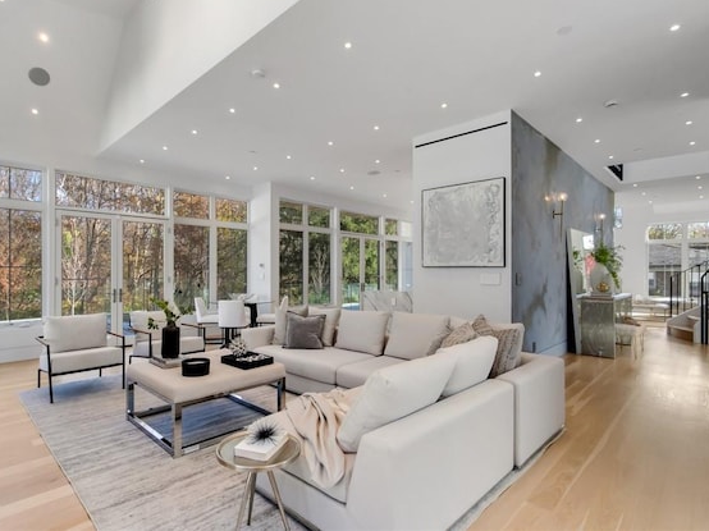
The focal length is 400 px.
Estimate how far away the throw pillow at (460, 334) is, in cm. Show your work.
Opposite edges: (439, 347), (476, 332)
Actual size ≈ 30.6 cm
Apparent size = sqrt((476 - 439)^2 + (347 - 332)^2) = 40 px
Depth = focal length * actual size / apparent size = 400 * 30.6 / 40 = 306.0 cm
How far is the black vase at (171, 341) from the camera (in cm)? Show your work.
Opposite edges: (170, 324), (170, 359)
Actual size ≈ 31.4 cm
Apparent size = 359 - 324 = 35 px
Depth = focal length * actual size / apparent size = 400 * 31.4 / 35 = 358.9 cm
